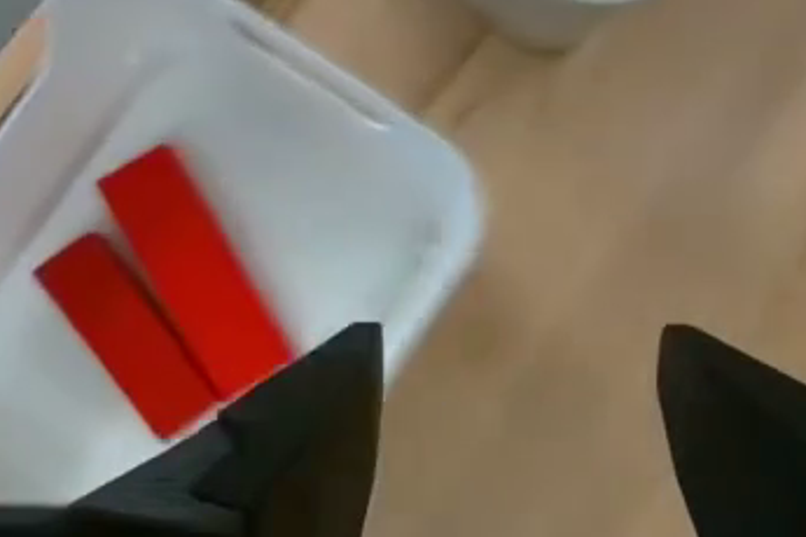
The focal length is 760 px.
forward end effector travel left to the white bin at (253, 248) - 6.5 in
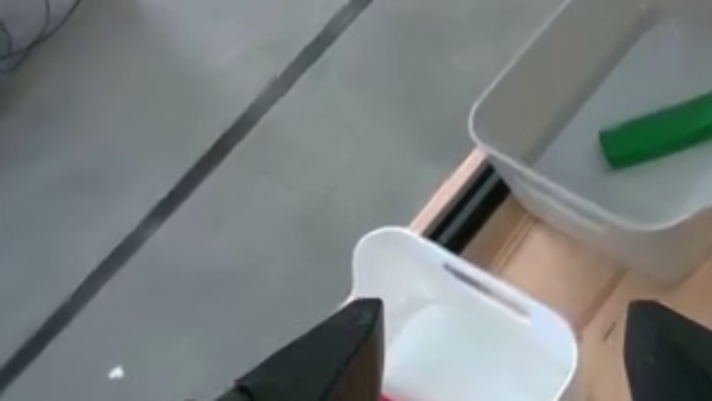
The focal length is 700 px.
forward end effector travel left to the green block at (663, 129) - 12.5 in
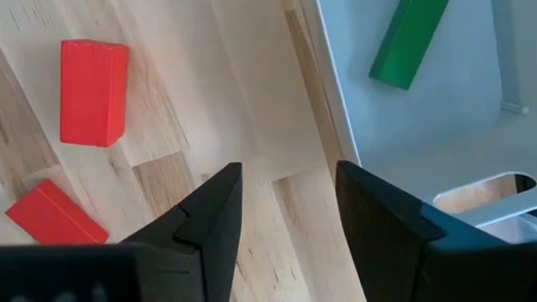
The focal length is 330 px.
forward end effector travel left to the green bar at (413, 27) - 4.9 in
